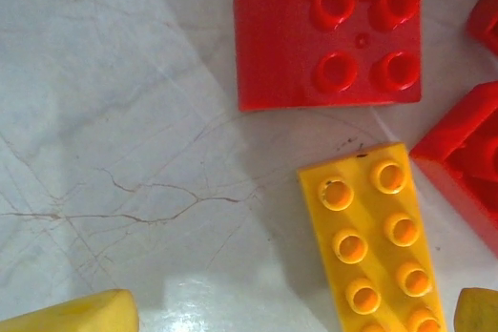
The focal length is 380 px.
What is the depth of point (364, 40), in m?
0.091
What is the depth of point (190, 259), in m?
0.113
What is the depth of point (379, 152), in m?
0.107
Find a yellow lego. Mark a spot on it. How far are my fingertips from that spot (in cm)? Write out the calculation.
Where the fingertips would meet: pixel (295, 309), depth ~ 9.3 cm
Yellow lego: pixel (360, 196), depth ~ 10.7 cm
Ahead = object depth - fingertip depth = 10.7 - 9.3 = 1.4 cm
Right of the fingertips ~ 1.9 cm
Down from the fingertips ~ -2.7 cm
Distance = sqrt(ahead**2 + right**2 + down**2) = sqrt(1.4**2 + 1.9**2 + (-2.7)**2) = 3.6 cm
